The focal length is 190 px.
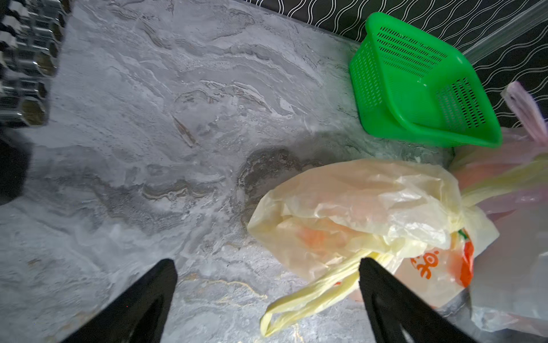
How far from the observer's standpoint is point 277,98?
1.195ft

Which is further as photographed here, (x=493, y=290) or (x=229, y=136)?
(x=493, y=290)

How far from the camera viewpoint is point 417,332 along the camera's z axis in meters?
0.06

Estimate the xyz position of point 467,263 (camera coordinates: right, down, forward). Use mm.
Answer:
(180, 86, 174)

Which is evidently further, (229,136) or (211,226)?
(229,136)

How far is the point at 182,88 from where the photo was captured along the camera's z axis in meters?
0.30

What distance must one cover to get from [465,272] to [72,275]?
0.38 metres

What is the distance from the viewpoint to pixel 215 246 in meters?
0.25

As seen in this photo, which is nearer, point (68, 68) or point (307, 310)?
point (307, 310)

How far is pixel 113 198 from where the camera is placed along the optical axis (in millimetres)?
229

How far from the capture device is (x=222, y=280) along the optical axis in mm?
243

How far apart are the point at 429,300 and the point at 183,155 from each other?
13.18 inches

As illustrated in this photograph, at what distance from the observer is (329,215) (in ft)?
0.59

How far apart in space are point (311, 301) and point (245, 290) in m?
0.12

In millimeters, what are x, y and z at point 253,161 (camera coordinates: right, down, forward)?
(-27, -1, 307)

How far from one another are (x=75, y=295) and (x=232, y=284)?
159 mm

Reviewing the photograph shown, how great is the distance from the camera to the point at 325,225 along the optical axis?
0.19 meters
